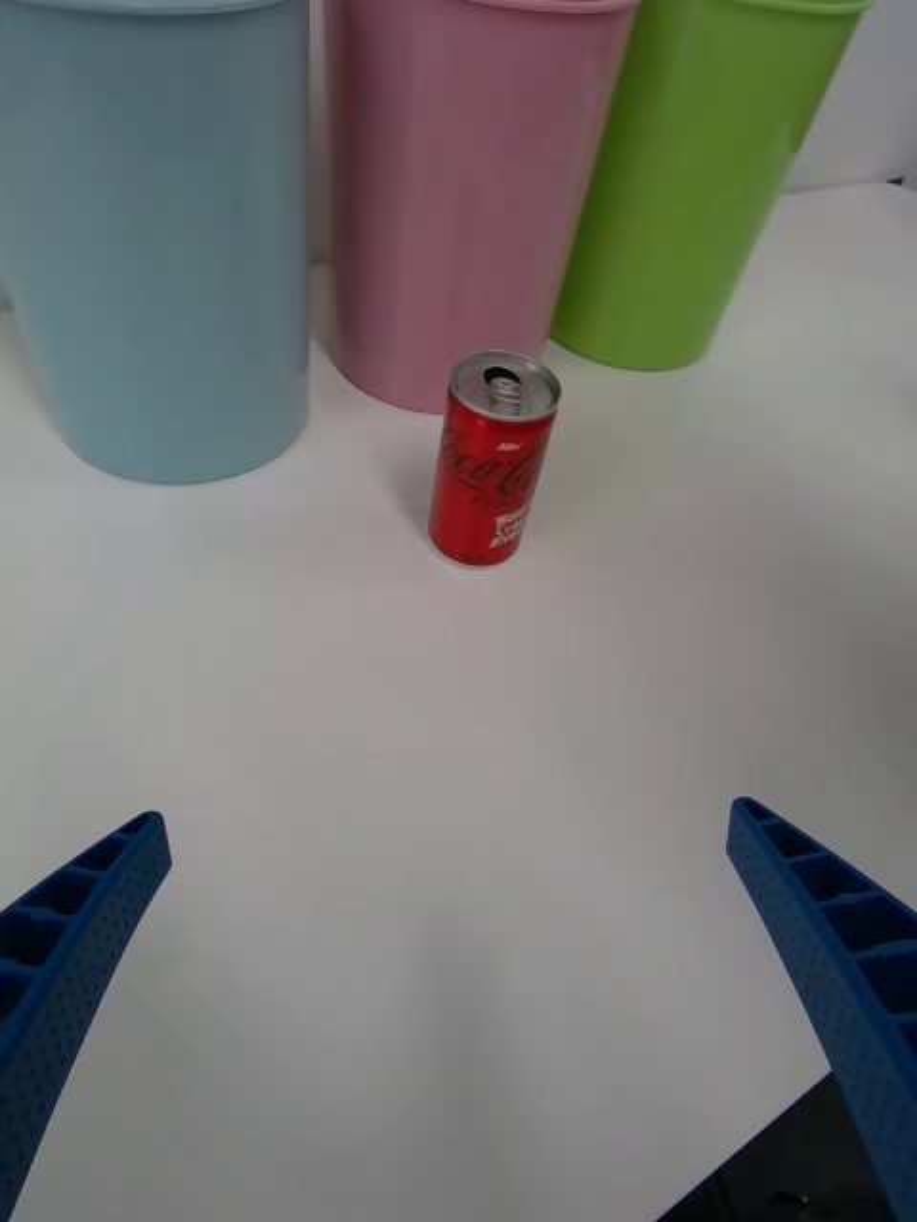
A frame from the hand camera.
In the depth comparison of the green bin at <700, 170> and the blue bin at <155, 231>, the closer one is the blue bin.
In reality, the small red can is five centimetres wide.
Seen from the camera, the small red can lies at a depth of thirty-five centimetres.
